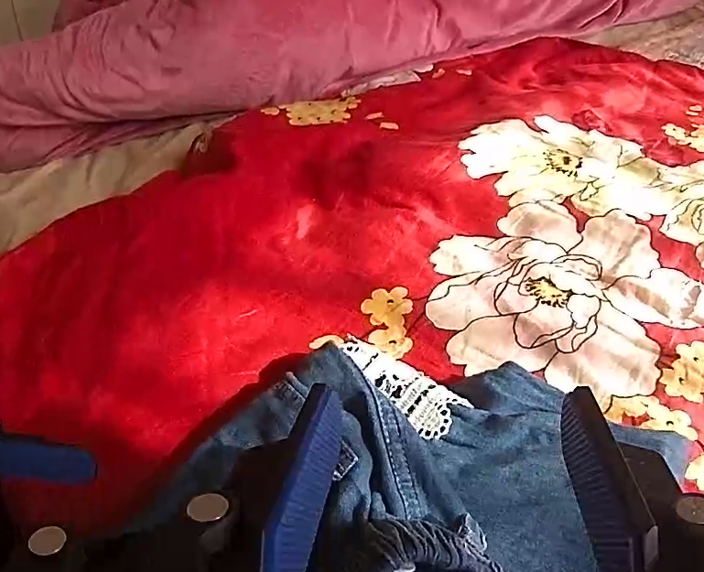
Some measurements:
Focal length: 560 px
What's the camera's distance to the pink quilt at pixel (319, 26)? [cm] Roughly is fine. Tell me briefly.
The depth of the pink quilt at pixel (319, 26) is 53cm.

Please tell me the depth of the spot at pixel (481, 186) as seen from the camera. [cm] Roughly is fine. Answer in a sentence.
The camera sees the spot at pixel (481, 186) at a depth of 39cm.

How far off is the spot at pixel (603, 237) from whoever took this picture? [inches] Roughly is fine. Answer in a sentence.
The camera sees the spot at pixel (603, 237) at a depth of 13in.

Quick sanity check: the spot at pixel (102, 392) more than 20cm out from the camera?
Yes.

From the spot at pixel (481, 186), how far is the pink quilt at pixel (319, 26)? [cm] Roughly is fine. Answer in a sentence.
The Euclidean distance from the spot at pixel (481, 186) to the pink quilt at pixel (319, 26) measures 28cm.

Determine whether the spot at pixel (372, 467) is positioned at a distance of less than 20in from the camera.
Yes.

